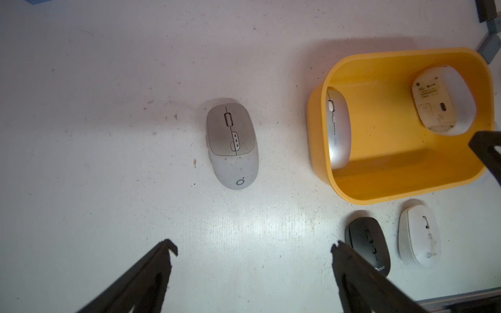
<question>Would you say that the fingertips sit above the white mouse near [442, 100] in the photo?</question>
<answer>no</answer>
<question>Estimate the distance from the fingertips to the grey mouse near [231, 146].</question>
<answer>about 13.3 cm</answer>
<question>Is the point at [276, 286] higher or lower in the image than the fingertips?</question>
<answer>lower</answer>
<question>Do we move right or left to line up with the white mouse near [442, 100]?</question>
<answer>right</answer>
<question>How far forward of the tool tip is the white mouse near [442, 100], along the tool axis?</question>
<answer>about 18.7 cm</answer>
